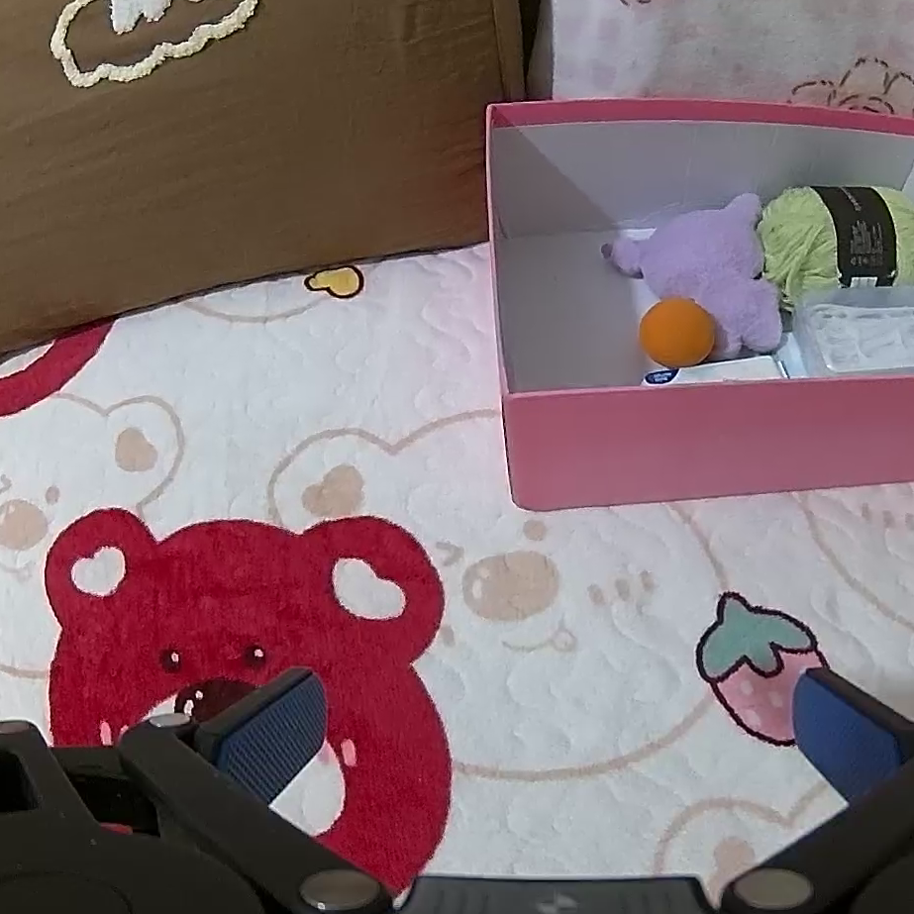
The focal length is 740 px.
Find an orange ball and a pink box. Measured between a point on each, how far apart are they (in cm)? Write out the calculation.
Orange ball: at (676, 331), depth ≈ 38.9 cm
Pink box: at (773, 438), depth ≈ 33.2 cm
Offset across the image ≈ 7.2 cm
Depth offset = 38.9 - 33.2 = 5.7 cm
Straight-line distance = √(offset across the image² + depth offset²) = √(7.2² + 5.7²) = 9.2 cm
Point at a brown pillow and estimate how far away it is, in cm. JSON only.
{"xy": [130, 91], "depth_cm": 32.4}
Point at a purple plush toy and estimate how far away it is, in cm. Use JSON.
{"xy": [694, 274], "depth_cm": 41.4}
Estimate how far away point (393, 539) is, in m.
0.38
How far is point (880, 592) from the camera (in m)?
0.36
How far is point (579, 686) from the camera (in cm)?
35.0
